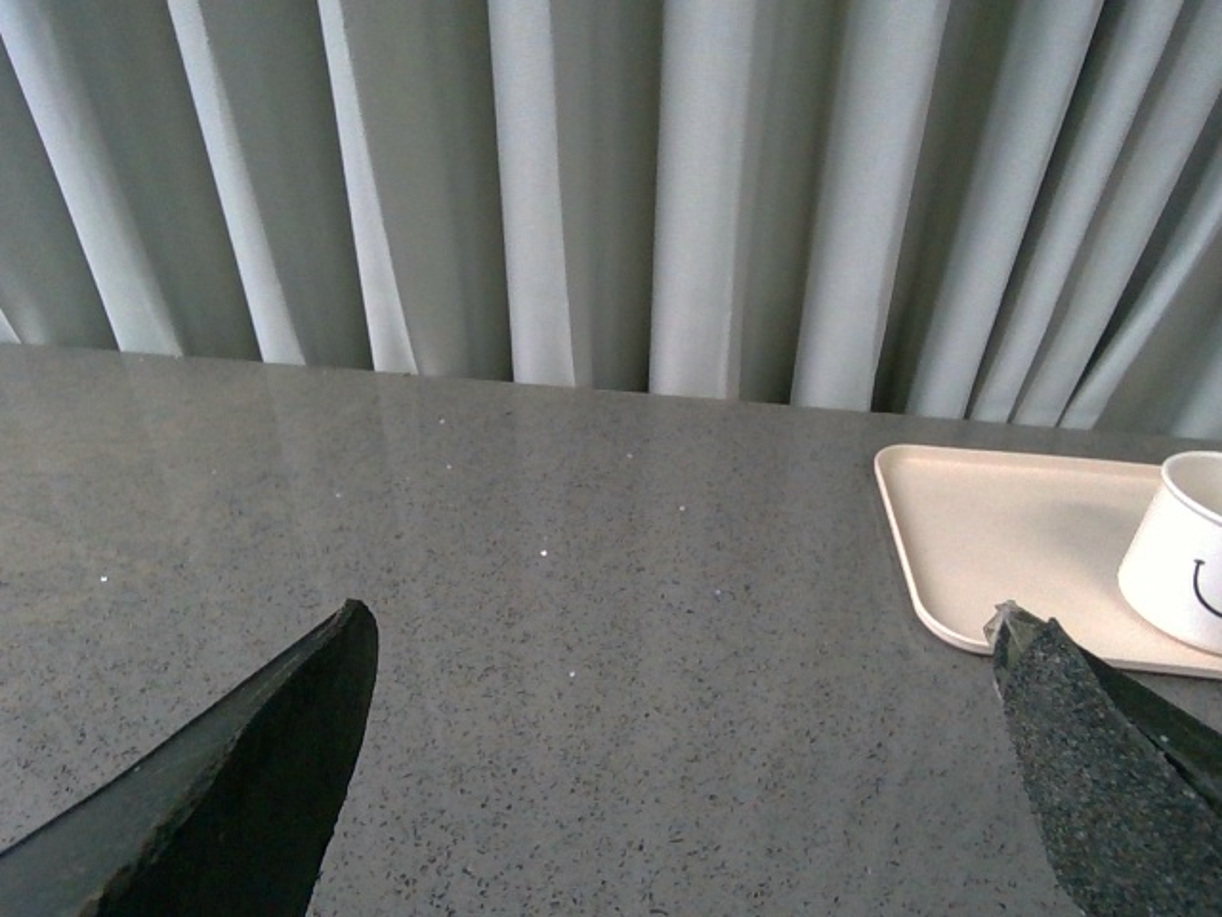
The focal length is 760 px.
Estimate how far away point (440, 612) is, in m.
0.444
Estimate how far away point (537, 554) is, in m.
0.492
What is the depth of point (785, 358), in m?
0.699
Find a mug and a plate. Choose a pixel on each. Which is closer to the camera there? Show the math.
Mug: pixel (1188, 554), depth ≈ 39.5 cm
Plate: pixel (993, 545), depth ≈ 51.0 cm
Depths: 39.5 < 51.0
Closer: mug
